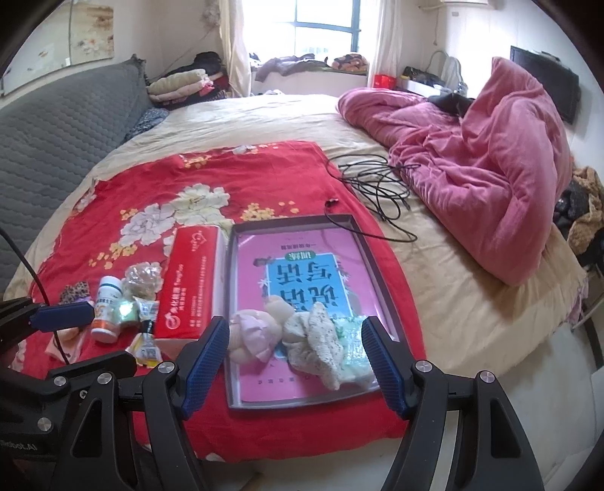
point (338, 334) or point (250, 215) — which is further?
point (250, 215)

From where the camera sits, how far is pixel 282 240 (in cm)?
41.4

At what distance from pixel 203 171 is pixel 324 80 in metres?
2.644

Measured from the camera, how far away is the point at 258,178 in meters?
0.573

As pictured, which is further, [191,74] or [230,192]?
[191,74]

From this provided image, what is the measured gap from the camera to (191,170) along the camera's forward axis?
0.601 meters

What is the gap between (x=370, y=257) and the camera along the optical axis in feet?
1.195

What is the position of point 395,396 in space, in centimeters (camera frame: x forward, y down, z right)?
(6.7, 4.9, 3.5)

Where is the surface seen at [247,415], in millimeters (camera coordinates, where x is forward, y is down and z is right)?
(227, 186, -59)

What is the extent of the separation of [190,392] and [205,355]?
0.021 m

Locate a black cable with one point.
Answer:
(378, 189)

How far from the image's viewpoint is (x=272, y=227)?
42.2 centimetres

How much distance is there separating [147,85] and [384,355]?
7.492 ft

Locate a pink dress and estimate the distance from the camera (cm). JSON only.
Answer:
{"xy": [253, 336], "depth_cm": 24.6}

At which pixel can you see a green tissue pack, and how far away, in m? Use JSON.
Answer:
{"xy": [353, 342], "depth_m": 0.242}

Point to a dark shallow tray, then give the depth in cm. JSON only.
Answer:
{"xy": [232, 302], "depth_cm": 33.1}

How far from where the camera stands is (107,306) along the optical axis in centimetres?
27.6

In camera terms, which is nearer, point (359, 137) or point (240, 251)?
point (240, 251)

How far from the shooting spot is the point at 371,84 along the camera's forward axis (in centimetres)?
219.6

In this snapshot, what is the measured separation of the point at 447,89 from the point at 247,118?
2.589 m

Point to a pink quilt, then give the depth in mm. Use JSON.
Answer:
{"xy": [491, 181], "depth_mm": 325}

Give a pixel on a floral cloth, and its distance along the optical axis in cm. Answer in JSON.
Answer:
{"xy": [321, 340], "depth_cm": 21.9}

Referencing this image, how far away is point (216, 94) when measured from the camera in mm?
1520
